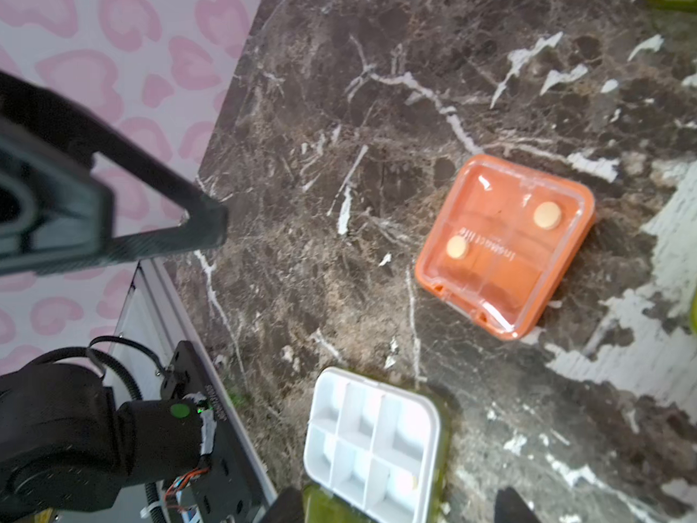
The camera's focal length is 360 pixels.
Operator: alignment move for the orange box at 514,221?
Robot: The offset is 52 mm right and 46 mm up.
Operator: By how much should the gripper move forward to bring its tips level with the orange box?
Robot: 97 mm along the approach axis.
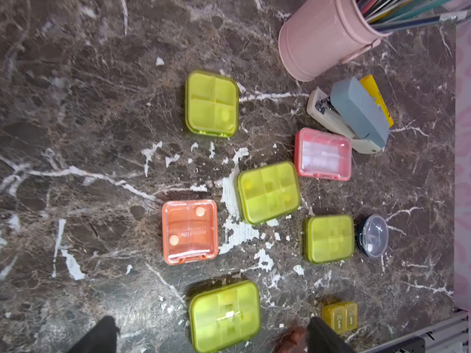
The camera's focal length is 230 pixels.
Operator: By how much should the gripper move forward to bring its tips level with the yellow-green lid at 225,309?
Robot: 132 mm along the approach axis.
